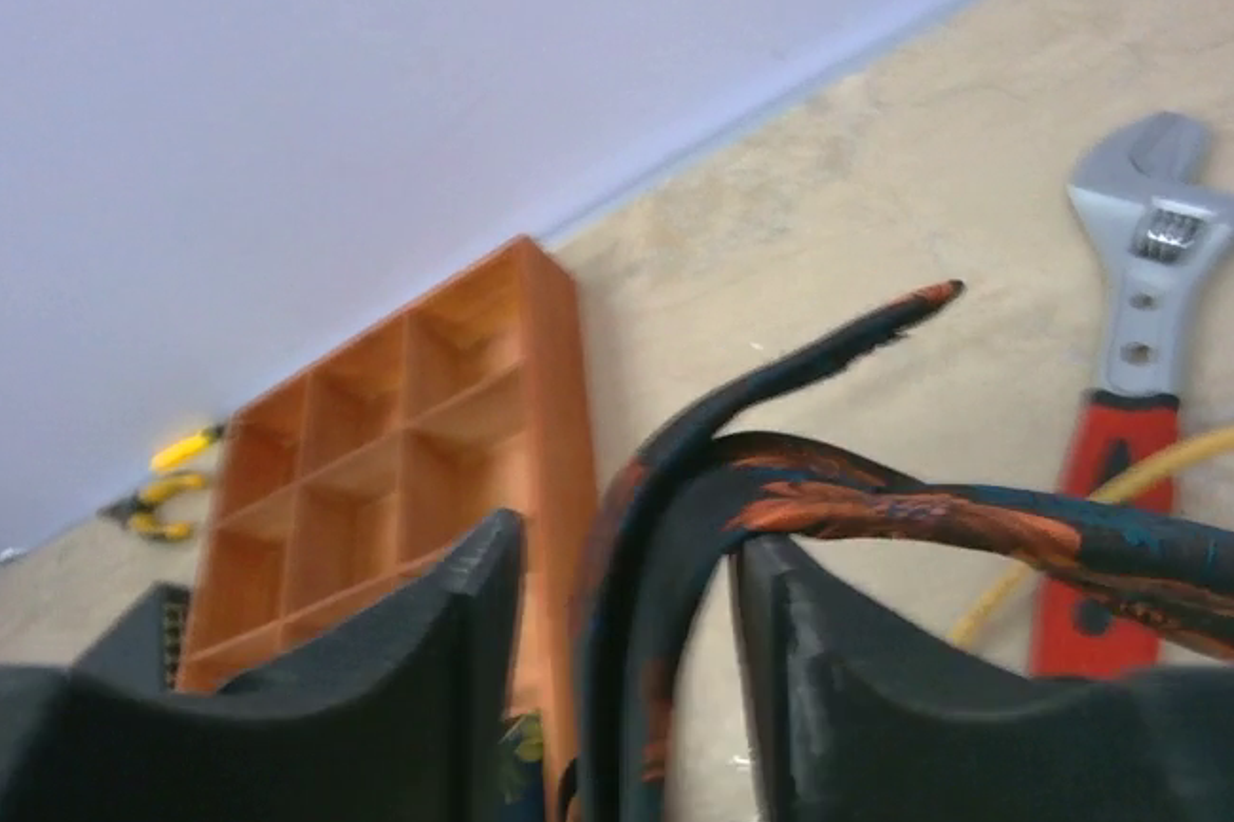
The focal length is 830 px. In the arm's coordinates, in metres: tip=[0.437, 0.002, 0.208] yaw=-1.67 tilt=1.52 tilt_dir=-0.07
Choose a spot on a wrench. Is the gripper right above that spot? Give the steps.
Wrench: at (1143, 255)
Going straight down, the gripper lands at: (947, 744)
Offset right in the picture ~ 0.112 m
Offset up in the picture ~ 0.149 m
Picture right, in the arm's axes = (cos(yaw), sin(yaw)) = (cos(-1.67), sin(-1.67)) = (-0.099, -0.995)
Picture up, in the arm's axes = (-sin(yaw), cos(yaw)) = (0.995, -0.099)
Move = offset right * picture right + offset up * picture up = 0.112 * (-0.099, -0.995) + 0.149 * (0.995, -0.099) = (0.137, -0.126) m
Target = tip + move = (0.437, 0.002) + (0.137, -0.126) = (0.574, -0.124) m
Distance to move = sqrt(0.137**2 + (-0.126)**2) = 0.186 m
Lined up (within 0.02 m)? 0.186 >= 0.02, so no
